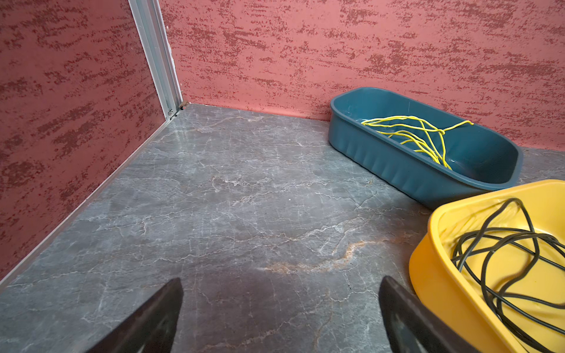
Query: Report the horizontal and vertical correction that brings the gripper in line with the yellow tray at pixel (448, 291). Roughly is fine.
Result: right: 124 mm, then down: 48 mm
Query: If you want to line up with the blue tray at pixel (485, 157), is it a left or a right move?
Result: right
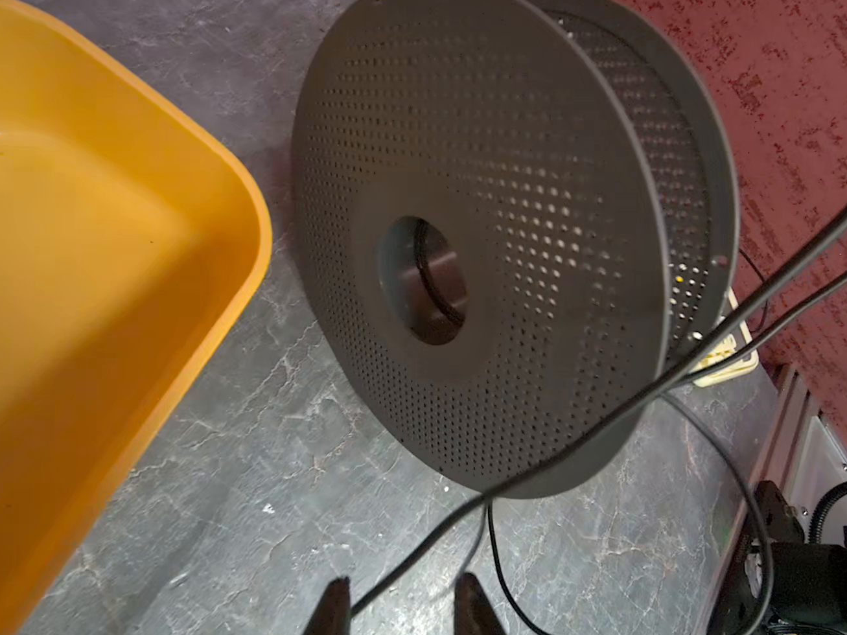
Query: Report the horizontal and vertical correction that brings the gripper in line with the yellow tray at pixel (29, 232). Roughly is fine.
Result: left: 177 mm, then up: 40 mm
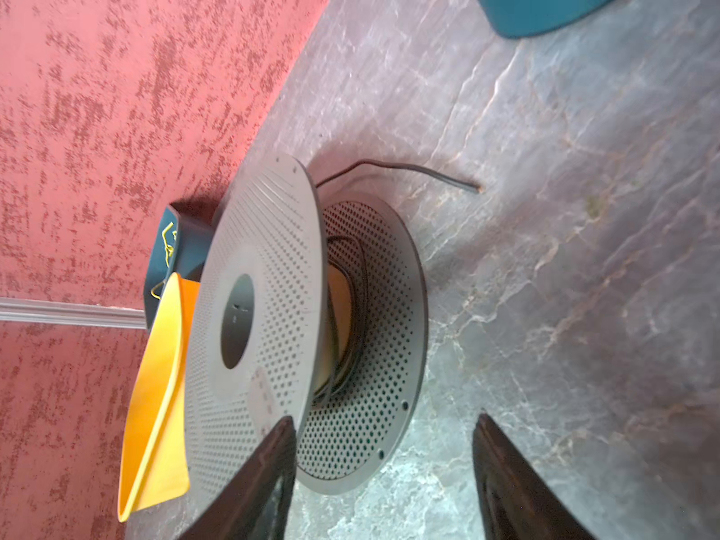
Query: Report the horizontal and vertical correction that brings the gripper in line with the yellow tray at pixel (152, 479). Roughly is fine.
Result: left: 234 mm, then down: 243 mm
